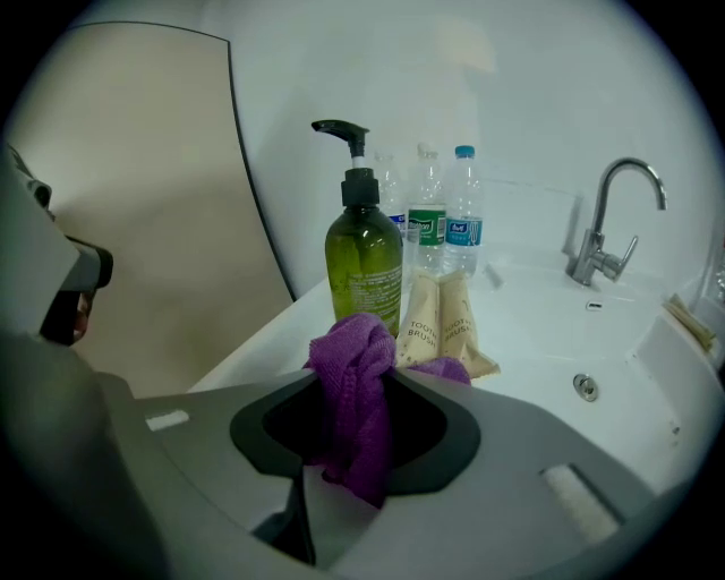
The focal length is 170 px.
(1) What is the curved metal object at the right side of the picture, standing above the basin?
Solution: A faucet
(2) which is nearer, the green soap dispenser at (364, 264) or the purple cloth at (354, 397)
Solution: The purple cloth
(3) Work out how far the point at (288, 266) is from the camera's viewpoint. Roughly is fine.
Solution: 54 cm
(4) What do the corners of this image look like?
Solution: The corners are dark, with the view fading to black around a rounded wide-angle frame.
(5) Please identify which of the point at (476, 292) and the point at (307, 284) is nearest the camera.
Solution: The point at (476, 292)
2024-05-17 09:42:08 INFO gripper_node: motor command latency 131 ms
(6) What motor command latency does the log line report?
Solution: 131 ms
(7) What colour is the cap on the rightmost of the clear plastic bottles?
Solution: Blue
